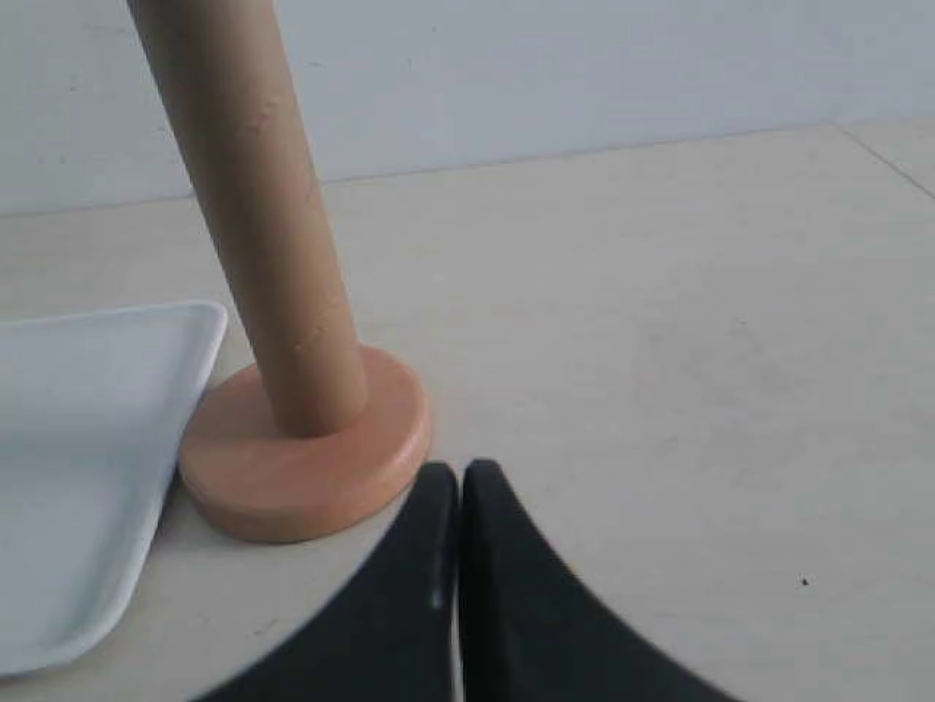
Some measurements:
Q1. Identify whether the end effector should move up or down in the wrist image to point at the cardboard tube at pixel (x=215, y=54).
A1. up

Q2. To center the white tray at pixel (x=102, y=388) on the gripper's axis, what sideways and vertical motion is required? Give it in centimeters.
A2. 21.5 cm to the left, 11.8 cm down

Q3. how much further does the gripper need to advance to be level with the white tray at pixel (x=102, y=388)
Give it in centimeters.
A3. about 29.9 cm

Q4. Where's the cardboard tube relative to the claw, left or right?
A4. left

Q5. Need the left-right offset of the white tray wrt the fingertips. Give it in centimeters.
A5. 21.5 cm to the left

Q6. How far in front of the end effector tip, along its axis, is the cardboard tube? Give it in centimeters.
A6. about 17.1 cm

